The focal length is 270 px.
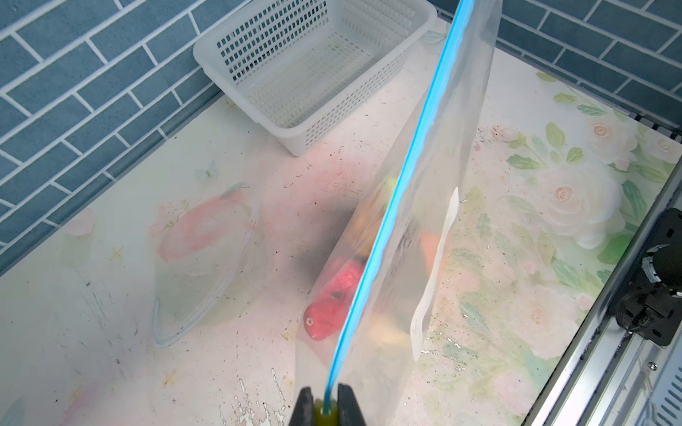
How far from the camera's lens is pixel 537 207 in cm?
46.3

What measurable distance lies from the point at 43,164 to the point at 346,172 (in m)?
0.481

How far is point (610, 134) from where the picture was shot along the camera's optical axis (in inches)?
20.62

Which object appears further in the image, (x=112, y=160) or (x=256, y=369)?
(x=112, y=160)

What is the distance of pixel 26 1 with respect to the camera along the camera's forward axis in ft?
1.063

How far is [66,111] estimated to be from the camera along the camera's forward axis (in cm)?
39.9

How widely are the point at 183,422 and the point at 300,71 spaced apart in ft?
1.979

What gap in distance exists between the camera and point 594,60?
23.29 inches

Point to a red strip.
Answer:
(326, 312)

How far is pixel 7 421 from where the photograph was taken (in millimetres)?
325

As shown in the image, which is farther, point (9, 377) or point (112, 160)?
point (112, 160)

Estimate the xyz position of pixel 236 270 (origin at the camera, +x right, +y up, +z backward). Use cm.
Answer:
(-16.8, -8.8, -41.6)

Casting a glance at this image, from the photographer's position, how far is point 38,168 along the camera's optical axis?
15.86 inches

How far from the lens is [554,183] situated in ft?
1.580

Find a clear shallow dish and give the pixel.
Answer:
(202,261)

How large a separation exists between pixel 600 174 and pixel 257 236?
0.577 meters

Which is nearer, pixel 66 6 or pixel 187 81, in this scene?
pixel 66 6

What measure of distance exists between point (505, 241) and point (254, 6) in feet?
1.845

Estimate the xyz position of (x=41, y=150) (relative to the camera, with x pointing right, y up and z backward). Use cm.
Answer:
(-45.8, 8.9, -39.7)
